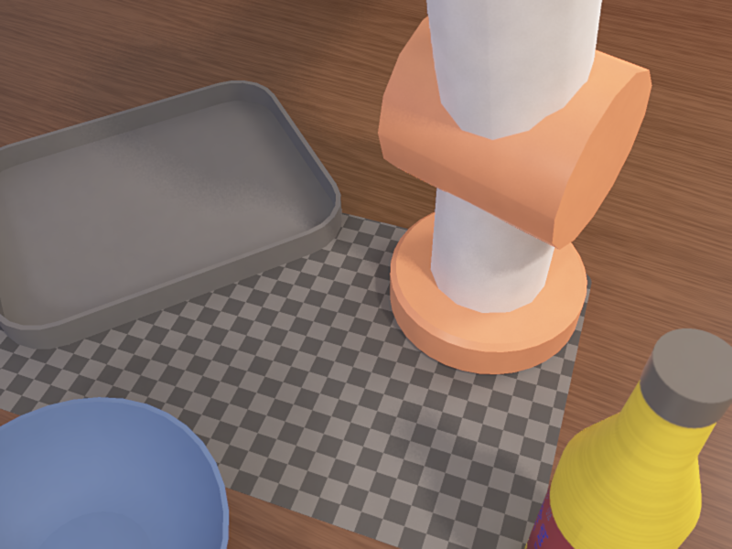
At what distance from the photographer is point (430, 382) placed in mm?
519

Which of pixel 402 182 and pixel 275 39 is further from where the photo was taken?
pixel 275 39

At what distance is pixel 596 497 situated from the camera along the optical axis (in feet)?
0.997

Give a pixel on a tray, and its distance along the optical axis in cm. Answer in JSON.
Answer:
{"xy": [155, 210], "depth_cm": 62.8}

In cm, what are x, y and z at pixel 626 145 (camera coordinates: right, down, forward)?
(15.4, -7.6, 44.4)

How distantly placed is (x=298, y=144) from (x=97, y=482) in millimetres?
334

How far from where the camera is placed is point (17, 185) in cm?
65.2

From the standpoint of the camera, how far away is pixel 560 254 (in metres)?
0.547

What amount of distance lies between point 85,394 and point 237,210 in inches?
7.68

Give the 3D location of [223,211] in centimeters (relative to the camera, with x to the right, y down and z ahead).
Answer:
(-11.9, -5.2, 62.6)

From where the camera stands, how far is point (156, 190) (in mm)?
644

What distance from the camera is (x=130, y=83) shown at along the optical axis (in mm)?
751

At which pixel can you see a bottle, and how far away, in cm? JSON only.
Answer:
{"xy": [641, 455], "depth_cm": 27.9}

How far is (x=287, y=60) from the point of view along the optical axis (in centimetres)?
77.2

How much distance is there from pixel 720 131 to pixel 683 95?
0.189 feet

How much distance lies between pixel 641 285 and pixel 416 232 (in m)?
0.178

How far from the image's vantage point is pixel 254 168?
0.660m

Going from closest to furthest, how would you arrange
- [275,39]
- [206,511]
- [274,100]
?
[206,511]
[274,100]
[275,39]

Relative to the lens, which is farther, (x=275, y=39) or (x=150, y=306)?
(x=275, y=39)
